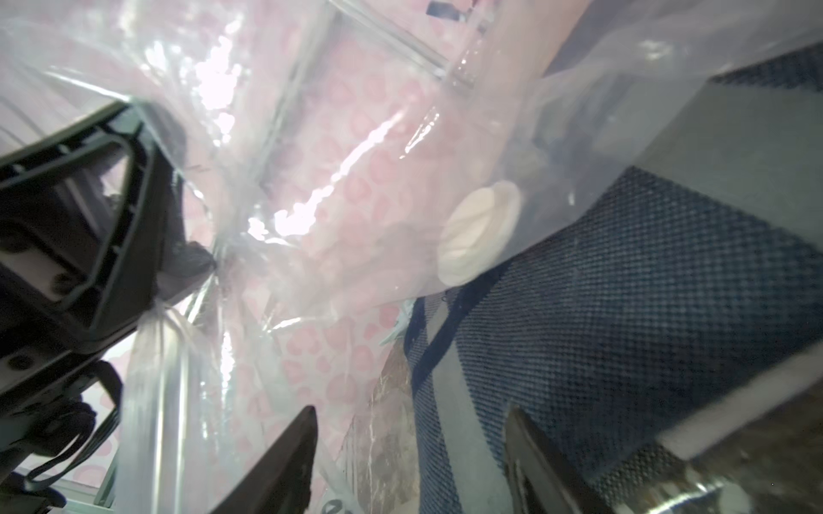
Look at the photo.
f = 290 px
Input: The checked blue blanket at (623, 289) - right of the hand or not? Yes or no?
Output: Yes.
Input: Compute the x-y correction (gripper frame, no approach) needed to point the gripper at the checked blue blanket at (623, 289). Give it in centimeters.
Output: Move the gripper 7.4cm to the right and 3.4cm up.
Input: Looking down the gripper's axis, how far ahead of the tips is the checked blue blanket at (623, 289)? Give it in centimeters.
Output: 2.3cm more.
